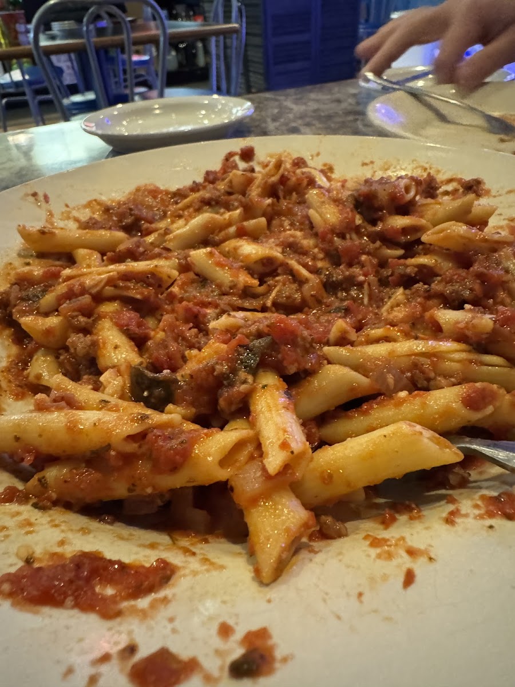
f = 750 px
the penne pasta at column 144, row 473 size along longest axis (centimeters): 5.0
